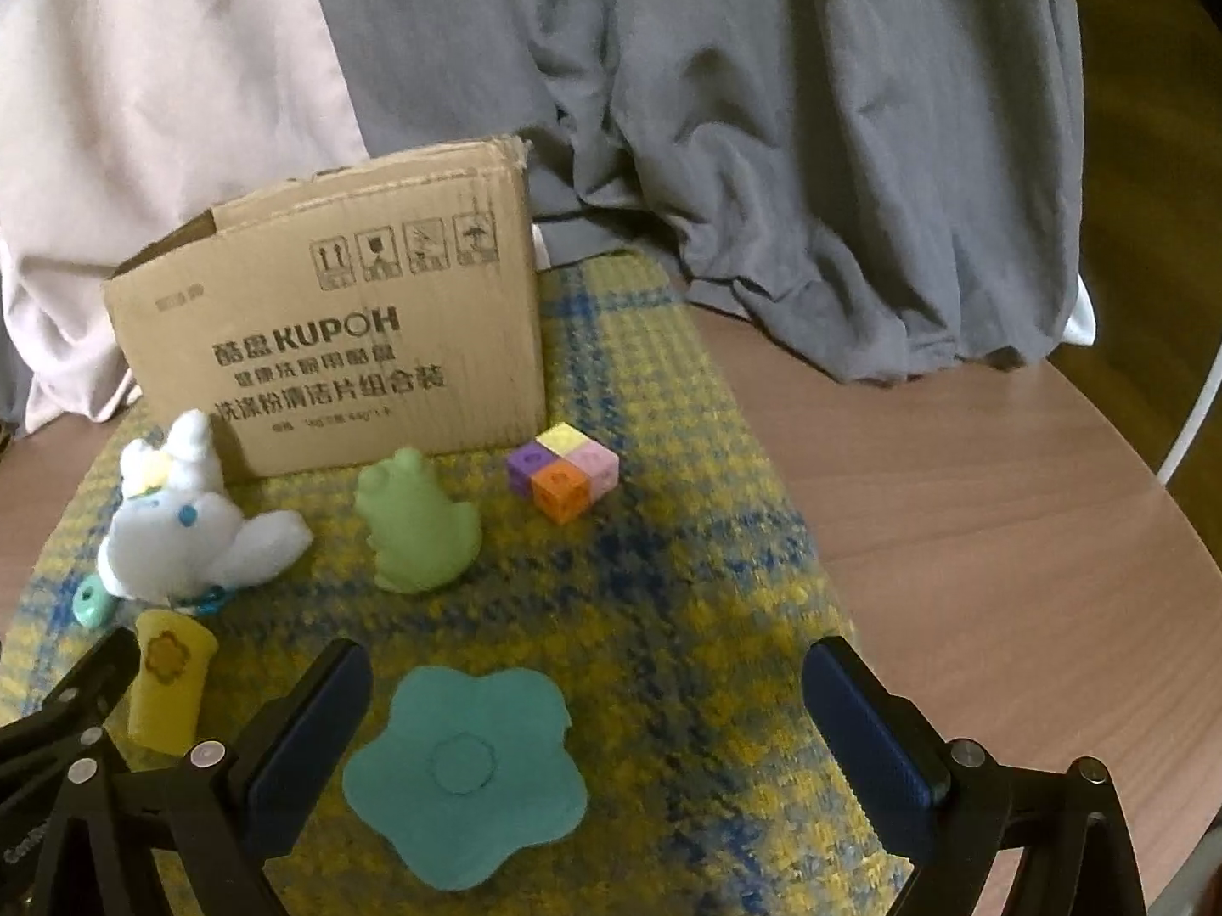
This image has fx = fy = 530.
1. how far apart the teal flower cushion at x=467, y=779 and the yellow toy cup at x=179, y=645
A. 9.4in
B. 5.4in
B
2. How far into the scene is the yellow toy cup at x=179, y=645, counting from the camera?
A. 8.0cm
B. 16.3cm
B
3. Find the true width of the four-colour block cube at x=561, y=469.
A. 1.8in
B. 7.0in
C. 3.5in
A
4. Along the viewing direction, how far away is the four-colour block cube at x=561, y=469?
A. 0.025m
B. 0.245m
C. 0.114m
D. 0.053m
B
